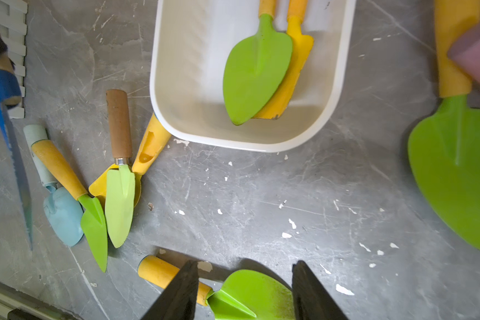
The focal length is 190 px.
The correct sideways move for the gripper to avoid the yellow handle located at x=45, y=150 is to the right.
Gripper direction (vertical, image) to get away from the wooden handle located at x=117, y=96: down.
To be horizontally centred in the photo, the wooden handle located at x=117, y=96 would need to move right.
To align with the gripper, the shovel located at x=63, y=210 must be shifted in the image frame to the right.
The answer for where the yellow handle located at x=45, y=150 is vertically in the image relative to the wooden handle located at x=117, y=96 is down.
